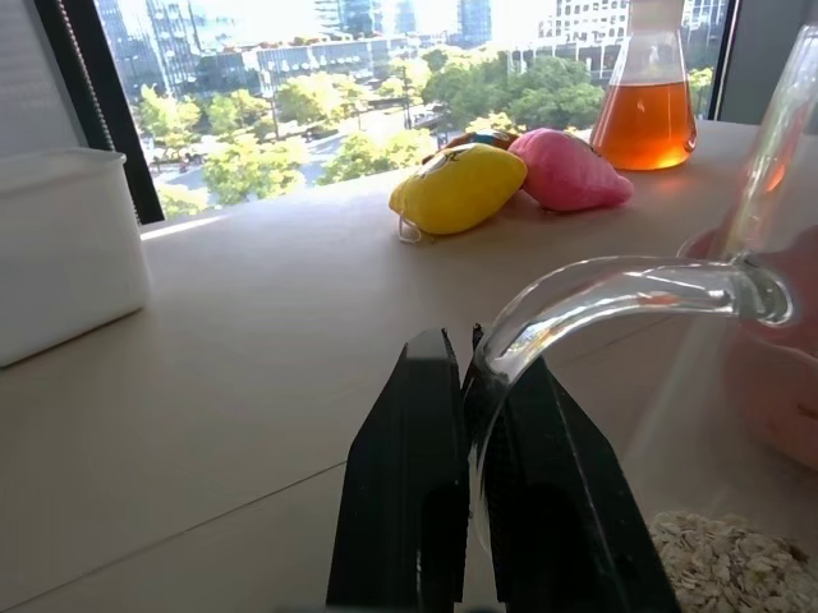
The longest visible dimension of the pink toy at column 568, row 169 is 9.1 centimetres.
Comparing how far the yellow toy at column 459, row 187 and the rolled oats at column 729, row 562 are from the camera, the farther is the yellow toy.
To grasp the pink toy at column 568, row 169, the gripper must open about 5.8 centimetres.
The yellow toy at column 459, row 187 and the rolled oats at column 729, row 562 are 30.4 centimetres apart.
